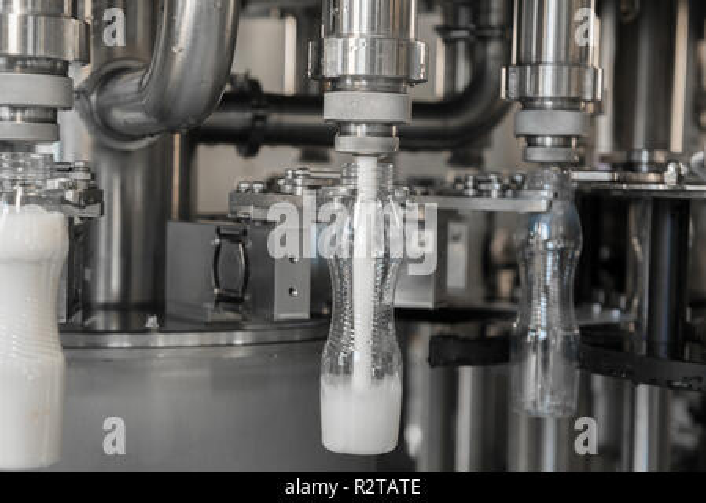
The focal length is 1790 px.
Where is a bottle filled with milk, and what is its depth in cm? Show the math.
Position in the image: (364, 316)
Opposite edges: (357, 451), (367, 159)
Apparent size = √((367 - 357)² + (451 - 159)²) = 292 px
Physical size ≈ 20.0 cm
Depth = focal length × physical size / apparent size = 1790 × 20.0 / 292 = 122.6 cm
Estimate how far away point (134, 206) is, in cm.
175.4
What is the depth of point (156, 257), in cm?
177.6
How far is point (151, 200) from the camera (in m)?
1.77
